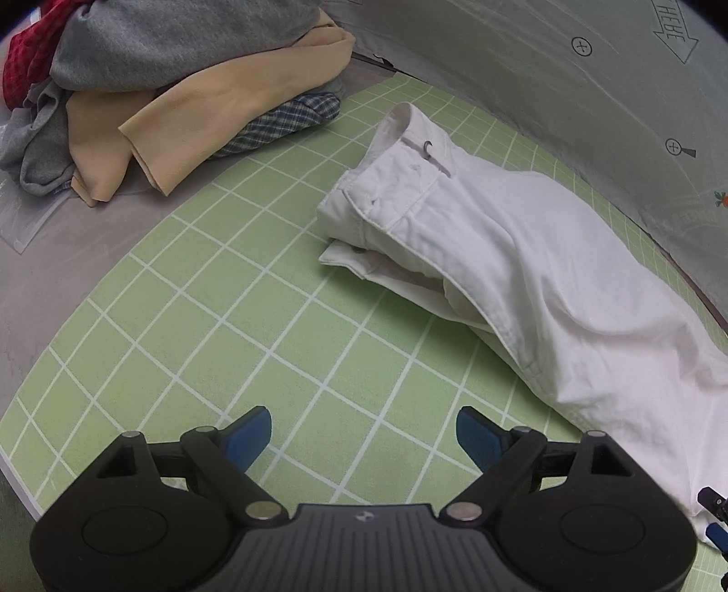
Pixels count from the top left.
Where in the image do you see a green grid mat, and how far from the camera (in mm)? (204, 318), 199 millimetres
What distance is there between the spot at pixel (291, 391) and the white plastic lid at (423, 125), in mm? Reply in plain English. I don't see a white plastic lid.
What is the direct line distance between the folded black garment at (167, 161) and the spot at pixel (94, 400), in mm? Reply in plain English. I can't find the folded black garment in this picture.
